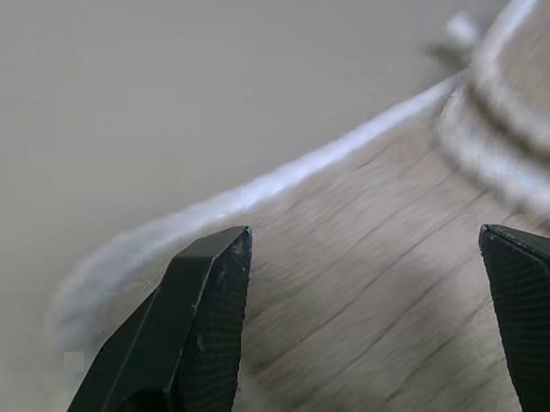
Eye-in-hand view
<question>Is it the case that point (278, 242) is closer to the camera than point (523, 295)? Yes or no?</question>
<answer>No.</answer>
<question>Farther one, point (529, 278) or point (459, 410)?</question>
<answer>point (459, 410)</answer>
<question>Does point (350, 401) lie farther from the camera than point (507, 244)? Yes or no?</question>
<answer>Yes.</answer>
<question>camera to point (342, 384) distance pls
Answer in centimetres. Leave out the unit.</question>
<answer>11.1</answer>
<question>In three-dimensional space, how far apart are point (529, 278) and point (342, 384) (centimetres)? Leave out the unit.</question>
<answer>5.2</answer>
